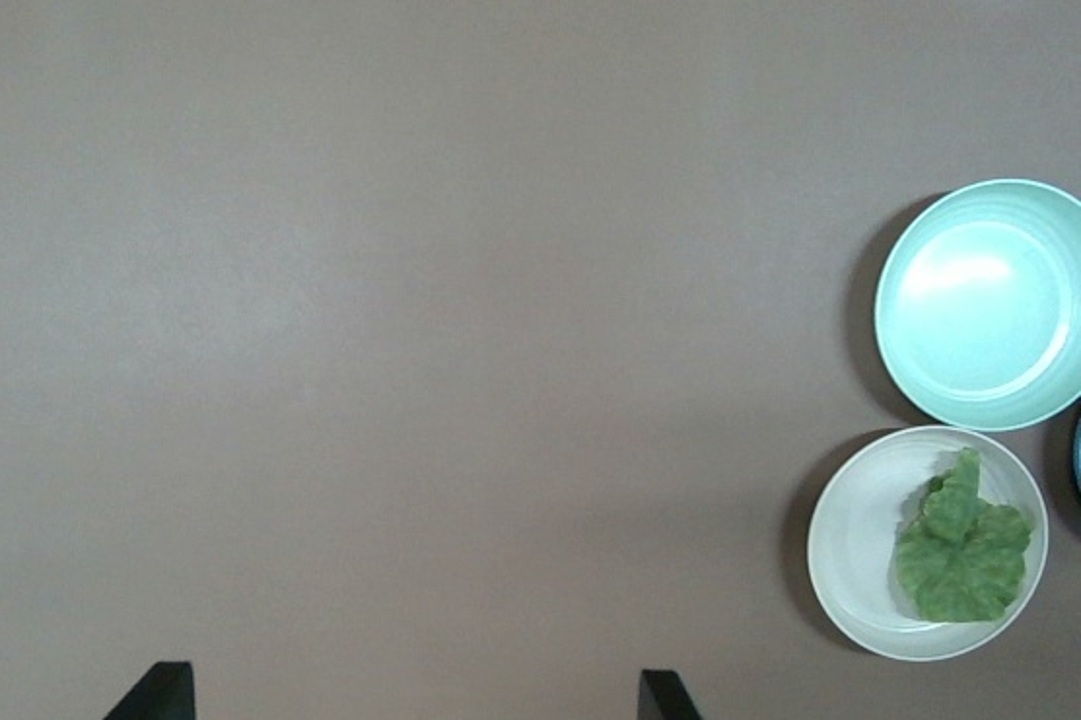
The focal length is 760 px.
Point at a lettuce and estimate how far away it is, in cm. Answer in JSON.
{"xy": [961, 549], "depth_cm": 62.2}
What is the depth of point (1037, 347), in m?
0.613
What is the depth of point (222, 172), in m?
0.600
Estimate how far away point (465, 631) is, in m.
0.641
